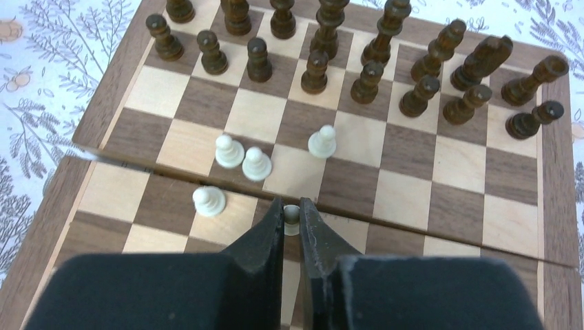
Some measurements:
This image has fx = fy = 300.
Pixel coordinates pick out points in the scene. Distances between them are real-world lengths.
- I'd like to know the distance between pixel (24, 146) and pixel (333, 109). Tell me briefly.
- It's about 7.9 inches.
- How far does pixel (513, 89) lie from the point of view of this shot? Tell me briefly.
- I'd say 7.1 inches.
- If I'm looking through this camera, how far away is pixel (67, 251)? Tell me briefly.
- Looks like 5.9 inches.
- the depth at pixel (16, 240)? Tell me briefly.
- It's 6.9 inches away.
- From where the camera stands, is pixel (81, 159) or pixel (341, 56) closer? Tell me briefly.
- Going with pixel (81, 159).
